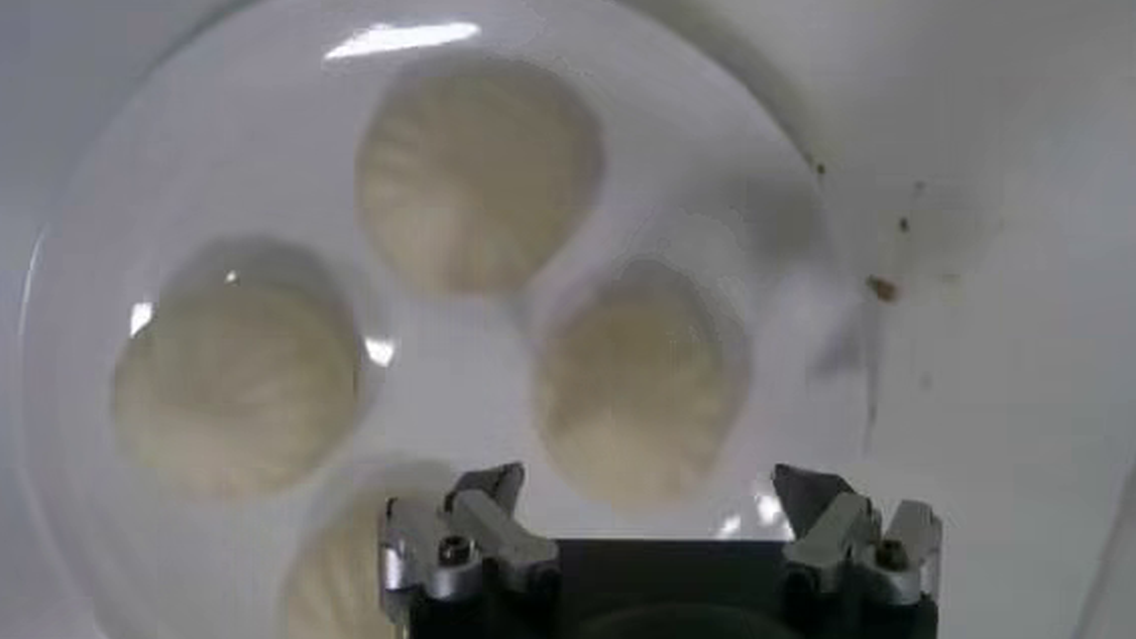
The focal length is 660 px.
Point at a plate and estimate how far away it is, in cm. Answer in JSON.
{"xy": [210, 196], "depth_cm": 24.5}
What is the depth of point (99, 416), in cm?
25.2
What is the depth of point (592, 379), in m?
0.273
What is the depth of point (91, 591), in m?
0.266
